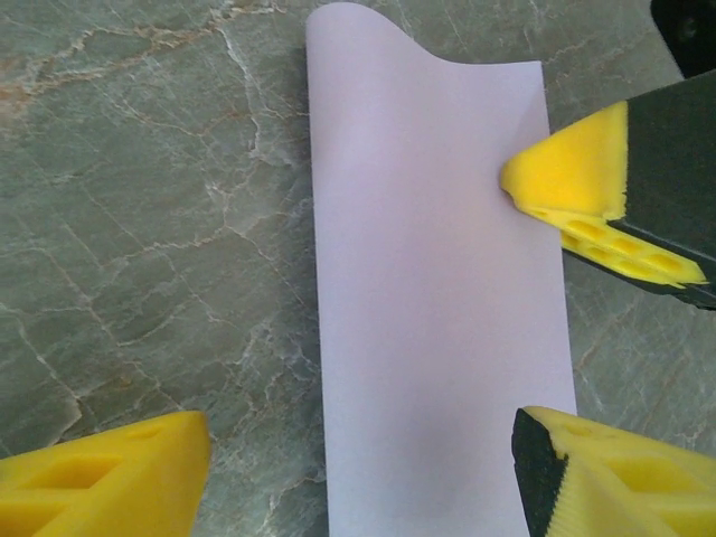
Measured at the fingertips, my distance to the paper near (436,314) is 5.7 cm.
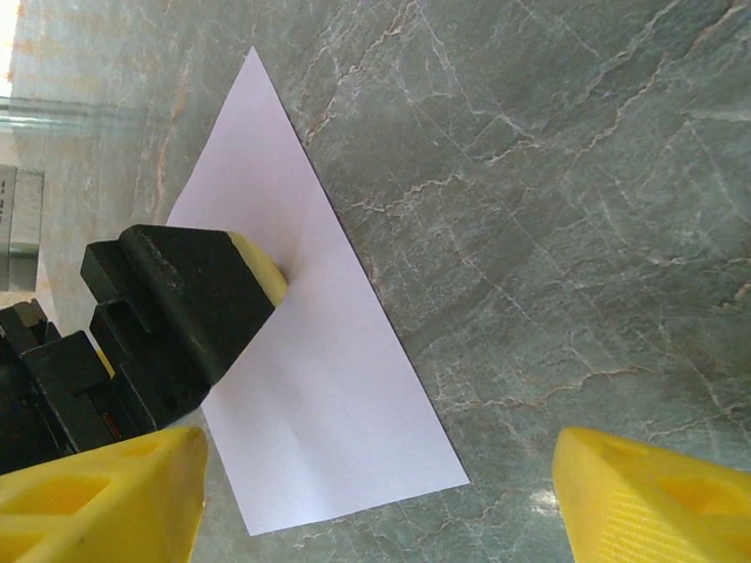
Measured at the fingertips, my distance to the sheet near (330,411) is 11.0 cm.
